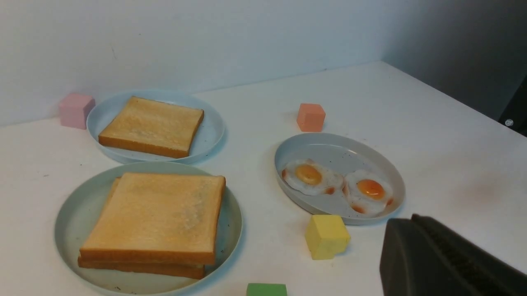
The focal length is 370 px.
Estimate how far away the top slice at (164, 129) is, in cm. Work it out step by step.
Physical size ≈ 11.3 cm
Edges: (113, 119), (194, 135)
Apparent size = √((194 − 113)² + (135 − 119)²) = 83 px
Distance = focal length × physical size / apparent size = 370 × 11.3 / 83 = 50.4 cm
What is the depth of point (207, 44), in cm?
61.8
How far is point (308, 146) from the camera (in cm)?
57.8
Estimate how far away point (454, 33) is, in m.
1.123
